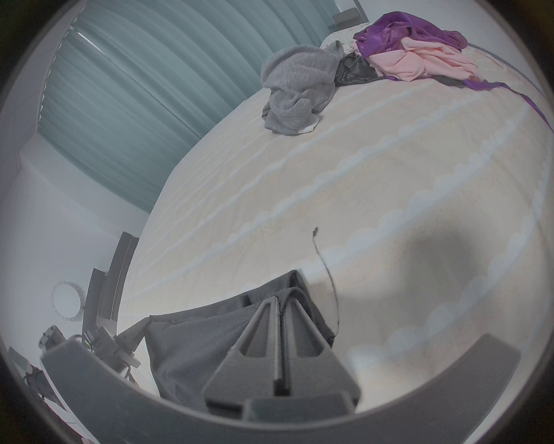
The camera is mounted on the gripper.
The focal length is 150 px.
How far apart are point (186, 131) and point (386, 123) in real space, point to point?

1.665 m

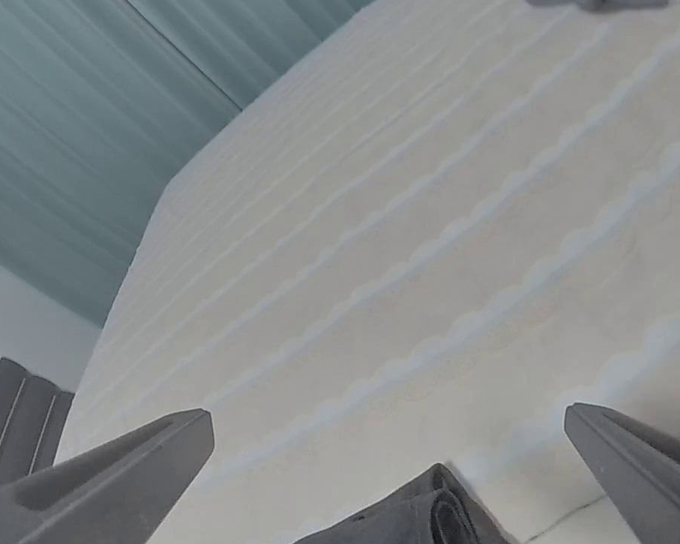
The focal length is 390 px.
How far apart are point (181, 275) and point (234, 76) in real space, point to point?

1.078 m

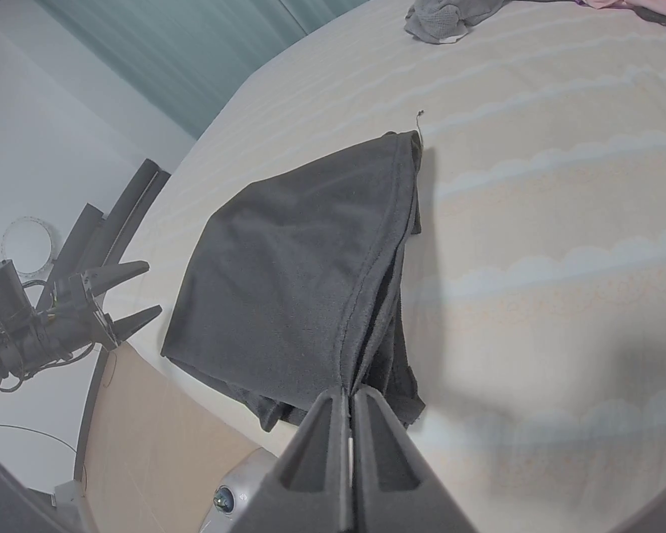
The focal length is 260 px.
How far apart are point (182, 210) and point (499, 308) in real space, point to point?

0.637 m

